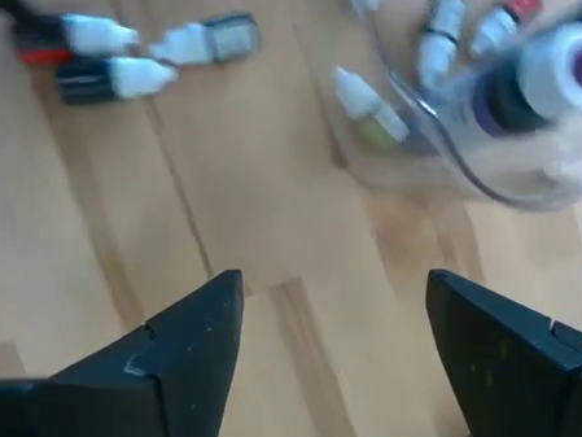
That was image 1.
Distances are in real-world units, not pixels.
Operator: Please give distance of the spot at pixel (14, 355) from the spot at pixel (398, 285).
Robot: 18.6 cm
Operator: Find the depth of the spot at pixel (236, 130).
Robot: 21.1 cm
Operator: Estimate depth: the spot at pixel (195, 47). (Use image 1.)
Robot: 19.2 cm
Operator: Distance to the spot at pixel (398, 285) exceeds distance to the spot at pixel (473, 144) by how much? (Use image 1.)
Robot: 4.8 cm
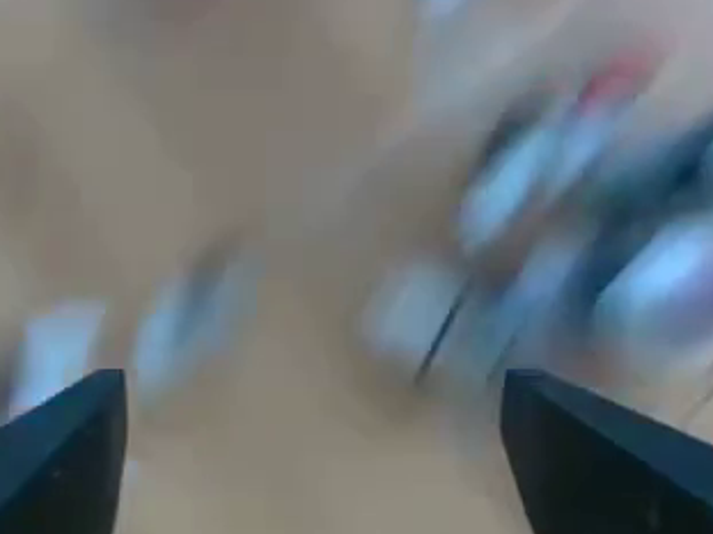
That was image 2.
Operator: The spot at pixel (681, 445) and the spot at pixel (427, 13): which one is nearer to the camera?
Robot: The spot at pixel (681, 445)
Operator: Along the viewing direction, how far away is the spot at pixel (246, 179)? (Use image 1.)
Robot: 21.2 cm
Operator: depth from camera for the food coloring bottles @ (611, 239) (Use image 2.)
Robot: 29.8 cm
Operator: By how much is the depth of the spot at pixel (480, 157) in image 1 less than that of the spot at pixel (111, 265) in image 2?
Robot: 6.4 cm
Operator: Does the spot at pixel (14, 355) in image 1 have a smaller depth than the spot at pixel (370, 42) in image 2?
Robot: Yes
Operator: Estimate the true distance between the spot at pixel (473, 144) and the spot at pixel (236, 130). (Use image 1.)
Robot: 11.1 cm
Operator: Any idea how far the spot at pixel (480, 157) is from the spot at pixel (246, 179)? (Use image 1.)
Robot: 11.3 cm
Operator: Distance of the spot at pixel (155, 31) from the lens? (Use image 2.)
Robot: 27.6 cm
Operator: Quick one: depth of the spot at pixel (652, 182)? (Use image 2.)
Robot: 30.4 cm
